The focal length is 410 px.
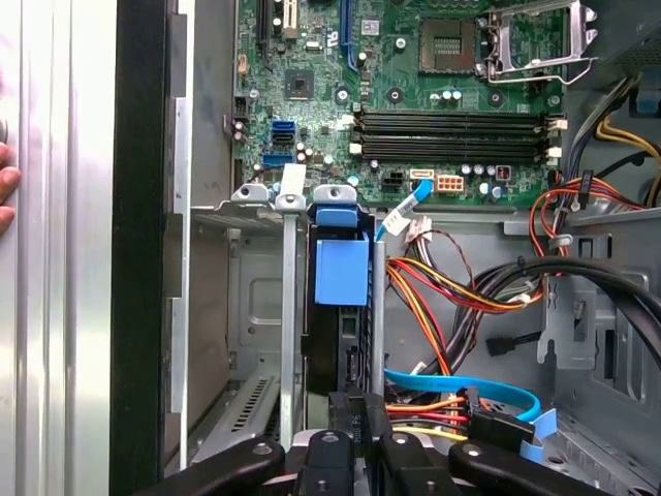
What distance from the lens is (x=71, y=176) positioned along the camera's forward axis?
32.7 cm

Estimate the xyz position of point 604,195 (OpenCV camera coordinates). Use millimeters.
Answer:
(178, -38, 263)

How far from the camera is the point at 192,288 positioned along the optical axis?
0.747 feet

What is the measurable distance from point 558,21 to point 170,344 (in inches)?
13.48

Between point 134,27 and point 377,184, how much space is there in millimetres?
192

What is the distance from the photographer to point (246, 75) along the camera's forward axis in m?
0.304

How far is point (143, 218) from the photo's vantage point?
15.0 centimetres

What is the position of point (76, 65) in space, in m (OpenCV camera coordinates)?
(-0.204, -0.151, 0.325)

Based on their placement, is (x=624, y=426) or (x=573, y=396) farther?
(x=573, y=396)

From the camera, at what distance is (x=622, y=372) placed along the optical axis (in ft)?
0.971

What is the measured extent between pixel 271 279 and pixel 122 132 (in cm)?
18.5

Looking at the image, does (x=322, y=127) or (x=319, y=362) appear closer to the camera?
(x=319, y=362)

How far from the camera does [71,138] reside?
0.326 m

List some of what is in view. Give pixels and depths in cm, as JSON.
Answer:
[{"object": "disk", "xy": [339, 346], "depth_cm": 16.9}]

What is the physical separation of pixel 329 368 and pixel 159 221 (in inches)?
3.49

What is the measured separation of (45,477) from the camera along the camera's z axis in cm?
32.8

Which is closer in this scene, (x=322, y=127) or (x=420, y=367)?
(x=420, y=367)

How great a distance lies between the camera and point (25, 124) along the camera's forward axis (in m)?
0.326
